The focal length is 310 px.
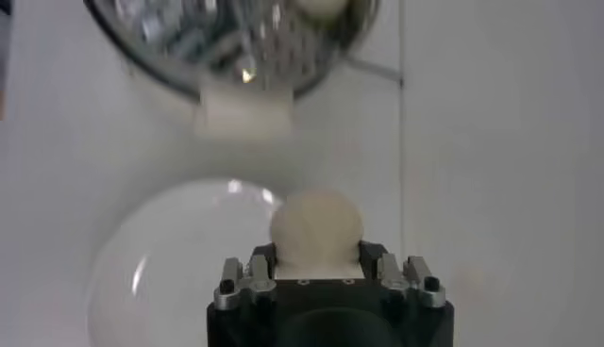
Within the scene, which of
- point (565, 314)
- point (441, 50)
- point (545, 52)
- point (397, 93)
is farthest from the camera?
point (397, 93)

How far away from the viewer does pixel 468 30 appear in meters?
0.486

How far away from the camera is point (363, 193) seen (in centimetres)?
54.7

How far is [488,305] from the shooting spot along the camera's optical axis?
1.342 feet

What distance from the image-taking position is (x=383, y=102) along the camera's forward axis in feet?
1.890

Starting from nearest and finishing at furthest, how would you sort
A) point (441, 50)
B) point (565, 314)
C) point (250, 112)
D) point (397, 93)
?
1. point (250, 112)
2. point (565, 314)
3. point (441, 50)
4. point (397, 93)

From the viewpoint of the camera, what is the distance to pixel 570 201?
333 millimetres

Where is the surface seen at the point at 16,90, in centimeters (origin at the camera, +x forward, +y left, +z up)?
(37.9, 35.4, 11.0)

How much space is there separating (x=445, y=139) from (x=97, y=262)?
0.522m

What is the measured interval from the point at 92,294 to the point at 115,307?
0.033 metres

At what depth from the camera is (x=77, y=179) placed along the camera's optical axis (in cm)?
39.4

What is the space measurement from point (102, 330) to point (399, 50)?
65.4cm

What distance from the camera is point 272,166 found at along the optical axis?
49.0cm

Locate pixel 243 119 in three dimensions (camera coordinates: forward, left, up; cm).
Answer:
(28.1, 5.5, 5.4)

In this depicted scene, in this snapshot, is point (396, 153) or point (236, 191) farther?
point (396, 153)

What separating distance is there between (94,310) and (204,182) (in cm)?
20.1

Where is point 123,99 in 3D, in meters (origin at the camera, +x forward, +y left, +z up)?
(0.420, 0.247, 0.109)

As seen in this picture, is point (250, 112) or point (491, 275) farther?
point (491, 275)

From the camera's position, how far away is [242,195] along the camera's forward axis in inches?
17.60

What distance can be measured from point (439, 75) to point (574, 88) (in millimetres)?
211

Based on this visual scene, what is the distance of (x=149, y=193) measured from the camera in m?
0.423

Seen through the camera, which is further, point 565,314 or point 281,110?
point 565,314

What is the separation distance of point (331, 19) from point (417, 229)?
0.369 m
